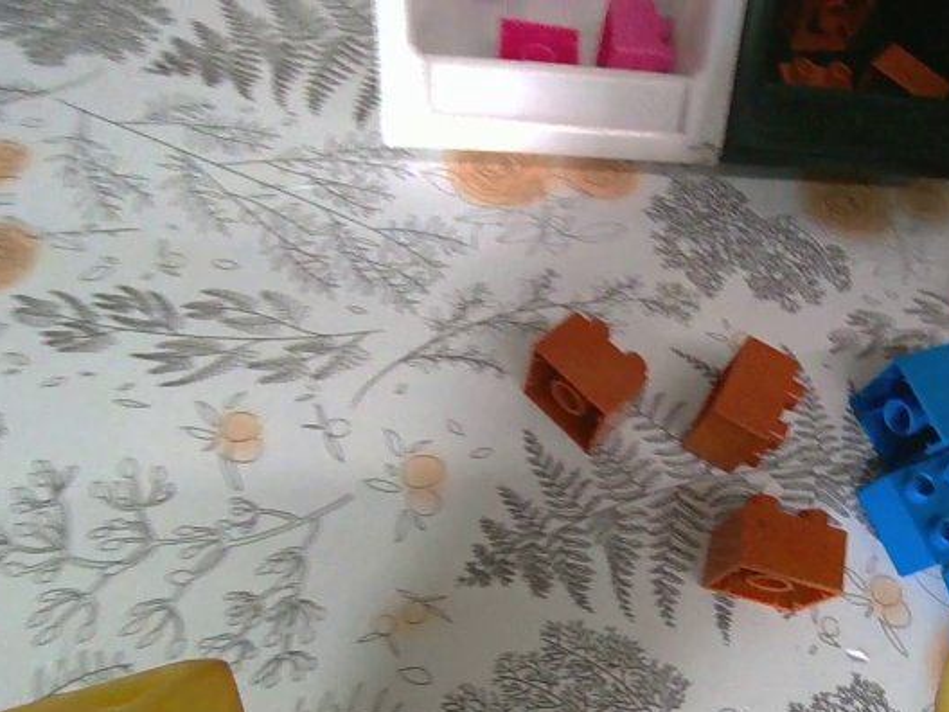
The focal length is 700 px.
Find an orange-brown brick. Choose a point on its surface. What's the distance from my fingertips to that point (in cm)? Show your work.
Where the fingertips would meet: at (587, 688), depth ≈ 9.4 cm
Orange-brown brick: at (581, 382), depth ≈ 20.7 cm
Ahead = object depth - fingertip depth = 20.7 - 9.4 = 11.3 cm
Right of the fingertips ≈ 0.0 cm
Down from the fingertips ≈ -4.9 cm
Total distance = √(ahead² + right² + down²) = √(11.3² + 0.0² + (-4.9)²) = 12.3 cm
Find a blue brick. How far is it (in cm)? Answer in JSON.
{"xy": [937, 511], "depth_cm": 22.2}
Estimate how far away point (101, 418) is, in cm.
21.1
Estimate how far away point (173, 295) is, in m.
0.23
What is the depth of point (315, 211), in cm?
25.2
